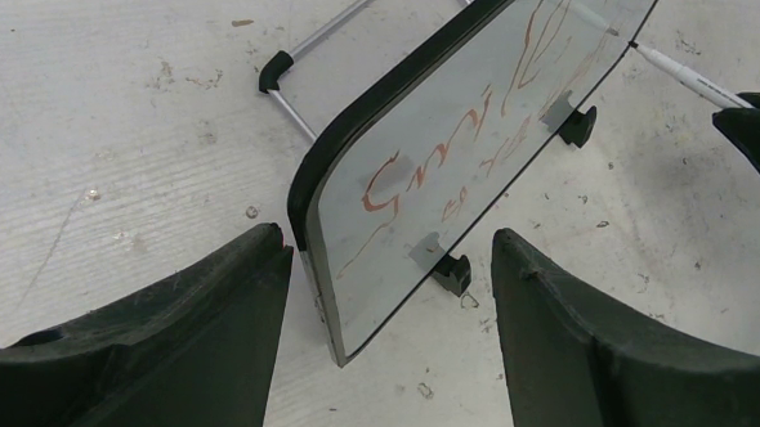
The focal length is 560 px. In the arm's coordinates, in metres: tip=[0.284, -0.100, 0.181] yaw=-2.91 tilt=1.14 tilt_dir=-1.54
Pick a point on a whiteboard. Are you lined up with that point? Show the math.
Whiteboard: pixel (418, 157)
Where the gripper would land, going straight down: (363, 242)
Offset right in the picture ≈ 0.011 m
Offset up in the picture ≈ 0.023 m
Picture right, in the arm's axes = (cos(yaw), sin(yaw)) = (cos(-2.91), sin(-2.91)) = (-0.973, -0.230)
Picture up, in the arm's axes = (-sin(yaw), cos(yaw)) = (0.230, -0.973)
Move = offset right × picture right + offset up × picture up = 0.011 × (-0.973, -0.230) + 0.023 × (0.230, -0.973) = (-0.005, -0.025) m
Target = tip + move = (0.284, -0.100) + (-0.005, -0.025) = (0.279, -0.125) m
Distance to move = √((-0.005)² + (-0.025)²) = 0.025 m
Lined up (within 0.02 m)? 0.025 ≥ 0.02, so no
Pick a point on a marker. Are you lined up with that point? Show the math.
Marker: pixel (724, 99)
Where the gripper would land, going straight down: (363, 242)
Offset right in the picture ≈ 0.238 m
Offset up in the picture ≈ 0.098 m
Picture right, in the arm's axes = (cos(yaw), sin(yaw)) = (cos(-2.91), sin(-2.91)) = (-0.973, -0.230)
Picture up, in the arm's axes = (-sin(yaw), cos(yaw)) = (0.230, -0.973)
Move = offset right × picture right + offset up × picture up = 0.238 × (-0.973, -0.230) + 0.098 × (0.230, -0.973) = (-0.209, -0.150) m
Target = tip + move = (0.284, -0.100) + (-0.209, -0.150) = (0.075, -0.250) m
Distance to move = √((-0.209)² + (-0.150)²) = 0.257 m
Lined up (within 0.02 m)? 0.257 ≥ 0.02, so no
